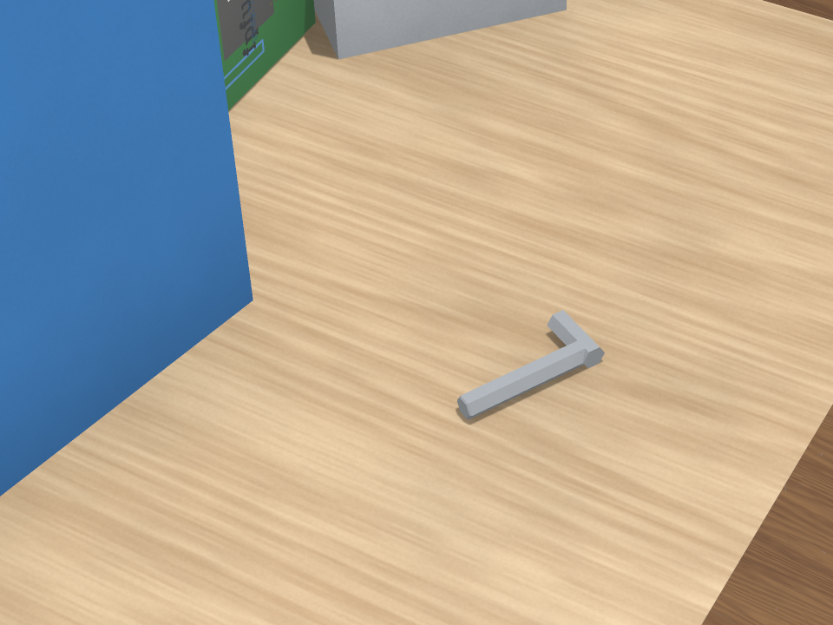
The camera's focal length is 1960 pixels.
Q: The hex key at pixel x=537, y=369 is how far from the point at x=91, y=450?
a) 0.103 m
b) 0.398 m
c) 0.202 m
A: a
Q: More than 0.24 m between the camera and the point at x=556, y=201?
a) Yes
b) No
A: a
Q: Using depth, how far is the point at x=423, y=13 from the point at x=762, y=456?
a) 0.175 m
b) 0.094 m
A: a
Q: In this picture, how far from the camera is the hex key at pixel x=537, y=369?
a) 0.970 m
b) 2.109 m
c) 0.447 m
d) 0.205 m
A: c
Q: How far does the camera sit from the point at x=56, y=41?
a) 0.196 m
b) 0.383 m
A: b
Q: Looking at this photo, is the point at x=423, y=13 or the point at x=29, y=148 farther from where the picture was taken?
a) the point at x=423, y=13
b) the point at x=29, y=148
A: a
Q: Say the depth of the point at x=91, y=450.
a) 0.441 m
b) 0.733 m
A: a
